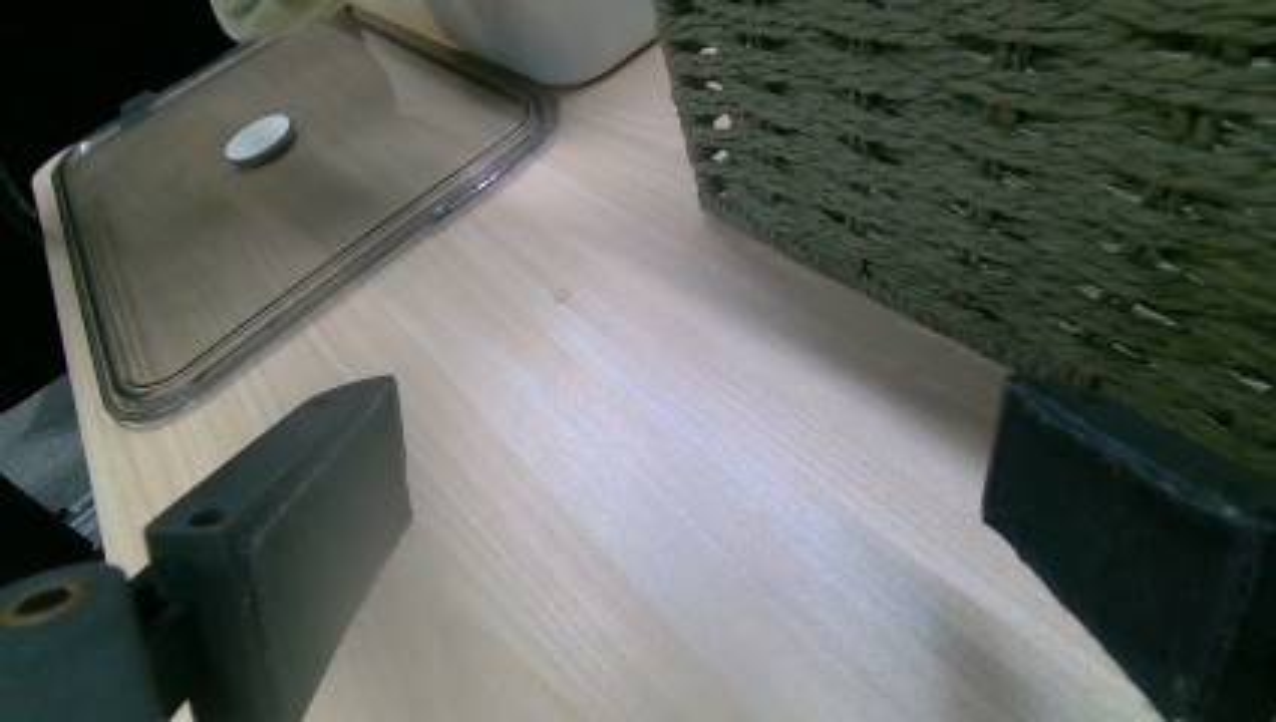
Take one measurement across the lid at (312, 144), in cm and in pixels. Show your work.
True size: about 20.1 cm
Endpoints: (84, 309), (446, 49)
Size in pixels = sqrt((446 - 84)^2 + (309 - 49)^2) = 446 px
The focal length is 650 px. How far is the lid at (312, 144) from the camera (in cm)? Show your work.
Distance from the camera = focal length * true size / size in pixels = 650 * 20.1 / 446 = 29.3 cm
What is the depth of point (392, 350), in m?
0.21
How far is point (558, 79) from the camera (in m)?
0.27
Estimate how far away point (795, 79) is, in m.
0.14
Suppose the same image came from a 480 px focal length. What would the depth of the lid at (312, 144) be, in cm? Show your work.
Distance from the camera = focal length * true size / size in pixels = 480 * 20.1 / 446 = 21.6 cm
